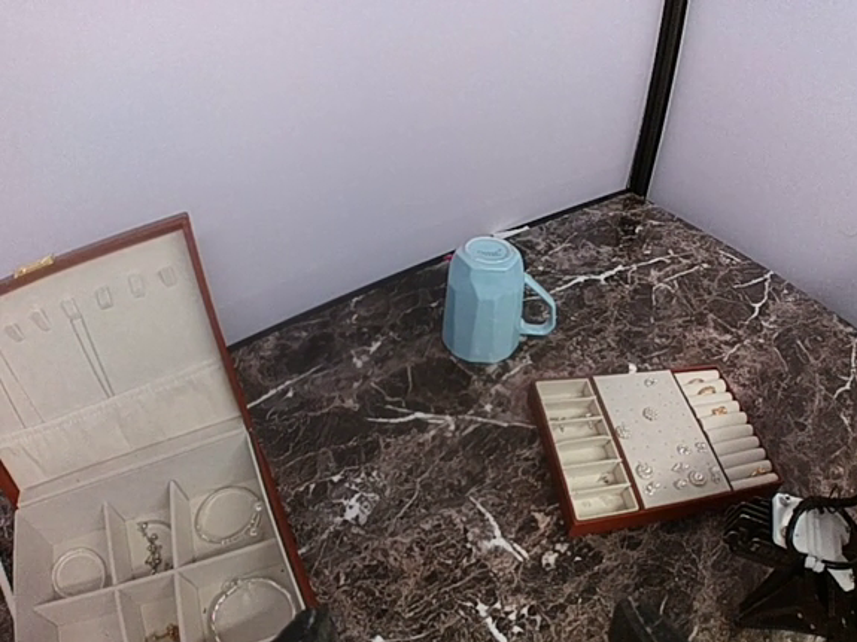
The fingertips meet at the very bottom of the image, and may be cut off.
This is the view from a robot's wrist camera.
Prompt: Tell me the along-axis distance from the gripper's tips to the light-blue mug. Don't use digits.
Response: Forty centimetres.

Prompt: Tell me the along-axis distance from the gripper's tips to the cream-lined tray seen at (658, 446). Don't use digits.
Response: Thirty centimetres.

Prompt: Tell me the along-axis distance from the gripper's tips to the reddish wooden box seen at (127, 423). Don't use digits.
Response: Twenty-two centimetres.

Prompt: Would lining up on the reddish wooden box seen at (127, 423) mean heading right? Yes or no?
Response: No.

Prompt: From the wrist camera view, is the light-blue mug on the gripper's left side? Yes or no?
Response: No.

